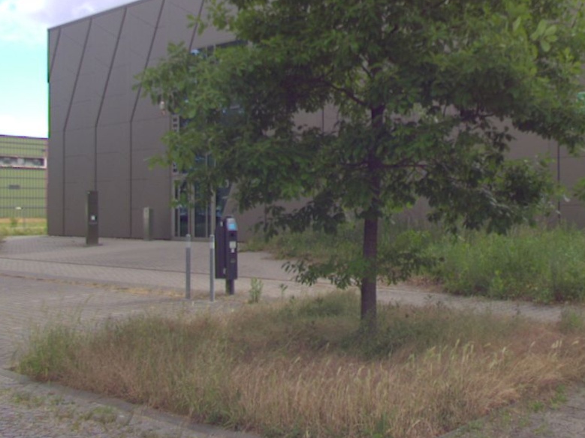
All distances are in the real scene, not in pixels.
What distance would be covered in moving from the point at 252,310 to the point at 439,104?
4.68 meters

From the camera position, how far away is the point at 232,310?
1155 cm

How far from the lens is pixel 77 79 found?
3539cm

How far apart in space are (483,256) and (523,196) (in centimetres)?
519

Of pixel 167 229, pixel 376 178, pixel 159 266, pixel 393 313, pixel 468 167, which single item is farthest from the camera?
pixel 167 229

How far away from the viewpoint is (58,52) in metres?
36.5

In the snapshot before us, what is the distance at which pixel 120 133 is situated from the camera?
3322 cm

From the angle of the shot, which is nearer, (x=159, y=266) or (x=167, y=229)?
(x=159, y=266)

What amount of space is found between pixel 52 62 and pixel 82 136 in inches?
179

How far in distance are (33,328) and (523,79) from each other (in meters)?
7.88

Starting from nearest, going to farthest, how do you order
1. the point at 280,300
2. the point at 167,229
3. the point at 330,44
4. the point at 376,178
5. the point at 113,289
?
the point at 330,44
the point at 376,178
the point at 280,300
the point at 113,289
the point at 167,229

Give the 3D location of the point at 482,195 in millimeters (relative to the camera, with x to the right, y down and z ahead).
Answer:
(1870, -229, 7229)

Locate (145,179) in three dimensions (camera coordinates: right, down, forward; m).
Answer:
(-6.07, -1.63, 31.61)

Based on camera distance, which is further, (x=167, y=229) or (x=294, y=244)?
(x=167, y=229)

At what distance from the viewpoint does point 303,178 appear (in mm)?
6669

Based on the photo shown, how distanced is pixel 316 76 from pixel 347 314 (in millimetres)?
3669

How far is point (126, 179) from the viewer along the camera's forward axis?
1282 inches

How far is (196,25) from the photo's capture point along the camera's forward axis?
7.02 metres

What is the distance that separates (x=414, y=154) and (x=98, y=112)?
29.9 meters

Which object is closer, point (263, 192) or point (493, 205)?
point (493, 205)

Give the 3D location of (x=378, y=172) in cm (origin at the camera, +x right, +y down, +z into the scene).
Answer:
(88, -45, 748)

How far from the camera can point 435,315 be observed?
9.78 m

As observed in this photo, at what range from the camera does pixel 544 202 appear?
782 centimetres
